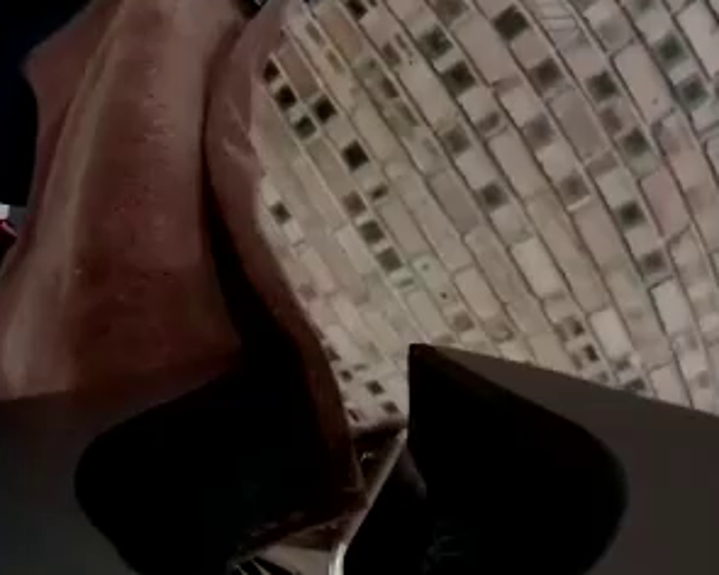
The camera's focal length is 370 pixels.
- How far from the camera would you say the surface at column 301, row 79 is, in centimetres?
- around 64.7 centimeters
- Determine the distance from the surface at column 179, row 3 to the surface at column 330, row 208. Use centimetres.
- around 64.6 centimeters
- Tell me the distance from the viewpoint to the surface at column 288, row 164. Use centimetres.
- around 76.5 centimeters
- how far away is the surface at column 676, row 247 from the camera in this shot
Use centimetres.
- around 52.0 centimeters
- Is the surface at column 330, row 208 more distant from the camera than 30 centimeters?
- yep
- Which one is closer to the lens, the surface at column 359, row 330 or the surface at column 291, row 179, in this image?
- the surface at column 291, row 179
